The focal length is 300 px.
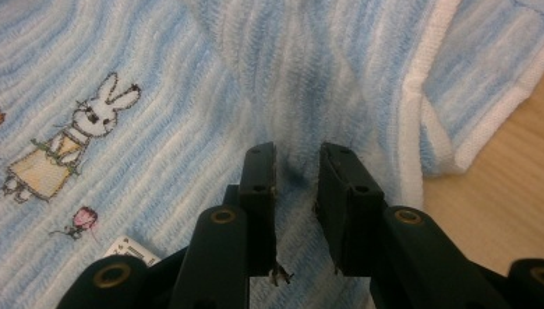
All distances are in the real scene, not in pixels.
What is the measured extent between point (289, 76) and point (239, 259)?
0.081m

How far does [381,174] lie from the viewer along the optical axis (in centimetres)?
9.7

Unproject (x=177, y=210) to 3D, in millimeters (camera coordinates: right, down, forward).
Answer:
(-31, 18, 97)

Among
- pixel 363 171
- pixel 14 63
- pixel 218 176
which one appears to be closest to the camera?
pixel 363 171

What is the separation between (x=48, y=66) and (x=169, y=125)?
0.070 metres

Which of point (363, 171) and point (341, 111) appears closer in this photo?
point (363, 171)

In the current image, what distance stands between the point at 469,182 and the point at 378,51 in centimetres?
6.0

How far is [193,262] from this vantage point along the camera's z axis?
0.059m

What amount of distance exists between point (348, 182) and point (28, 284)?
0.109 m

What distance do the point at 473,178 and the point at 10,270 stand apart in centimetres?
17.7

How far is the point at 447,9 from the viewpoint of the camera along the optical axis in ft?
0.337

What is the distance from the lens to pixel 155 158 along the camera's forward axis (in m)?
0.112

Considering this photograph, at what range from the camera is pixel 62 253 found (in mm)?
96

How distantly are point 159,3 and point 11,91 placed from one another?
0.080 metres

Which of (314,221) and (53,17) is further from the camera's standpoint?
(53,17)

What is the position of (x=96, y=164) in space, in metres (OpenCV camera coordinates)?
(-0.065, 0.004, 0.111)

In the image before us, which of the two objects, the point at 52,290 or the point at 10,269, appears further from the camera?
the point at 10,269

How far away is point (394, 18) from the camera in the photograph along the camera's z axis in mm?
109

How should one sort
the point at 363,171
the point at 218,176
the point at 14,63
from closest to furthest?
1. the point at 363,171
2. the point at 218,176
3. the point at 14,63

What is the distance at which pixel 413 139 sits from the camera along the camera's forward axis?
9.6 centimetres

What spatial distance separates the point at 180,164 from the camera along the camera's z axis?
0.363 ft

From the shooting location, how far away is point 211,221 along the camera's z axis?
0.231ft

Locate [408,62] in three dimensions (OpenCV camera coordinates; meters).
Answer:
(0.048, -0.032, 0.107)
